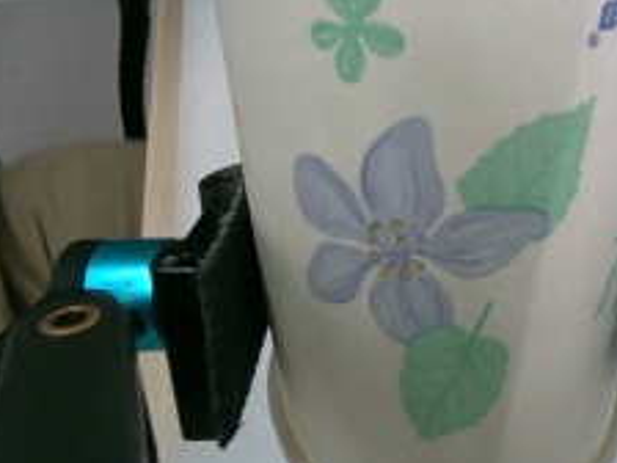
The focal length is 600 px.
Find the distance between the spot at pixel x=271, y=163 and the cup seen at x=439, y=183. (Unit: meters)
0.023m

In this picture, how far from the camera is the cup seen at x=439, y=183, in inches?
2.6in

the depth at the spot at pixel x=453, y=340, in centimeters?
7.6cm

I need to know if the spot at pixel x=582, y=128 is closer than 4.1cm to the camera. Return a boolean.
false

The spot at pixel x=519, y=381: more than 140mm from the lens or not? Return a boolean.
false

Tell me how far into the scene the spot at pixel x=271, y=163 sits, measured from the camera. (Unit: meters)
0.078m

